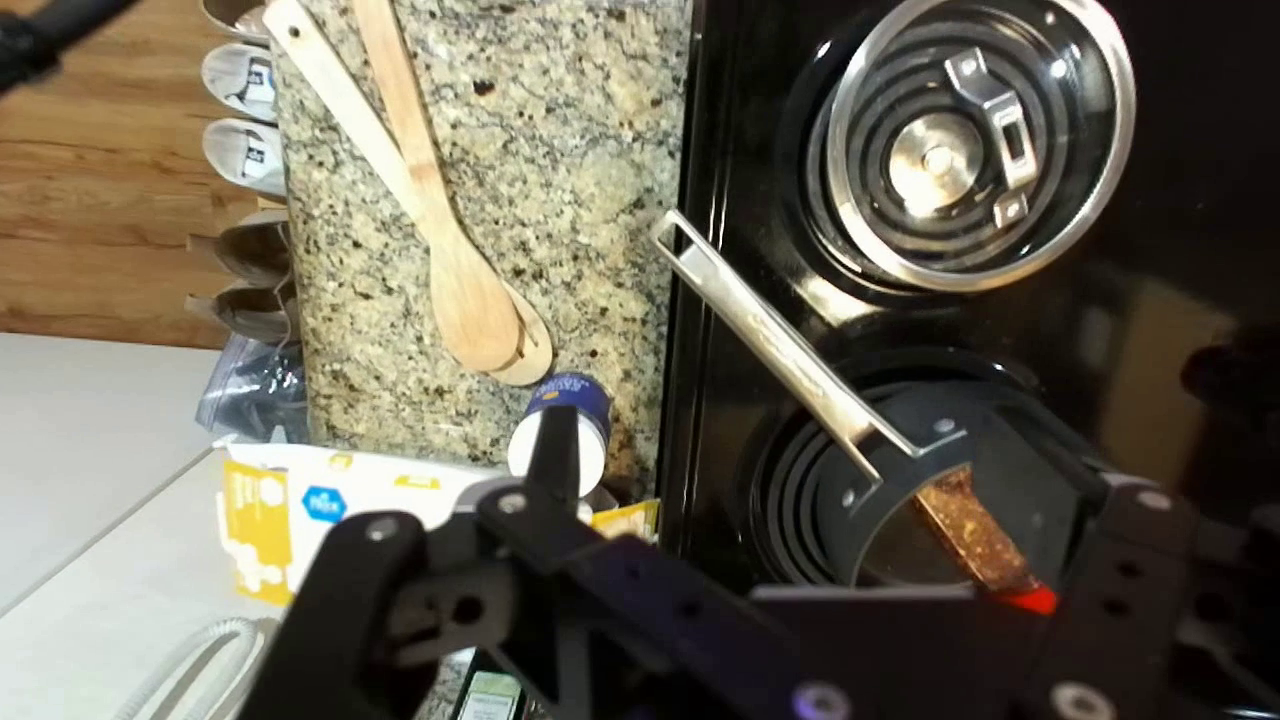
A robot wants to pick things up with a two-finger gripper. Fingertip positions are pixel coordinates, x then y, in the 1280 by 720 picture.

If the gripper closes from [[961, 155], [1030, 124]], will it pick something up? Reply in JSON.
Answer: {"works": true}

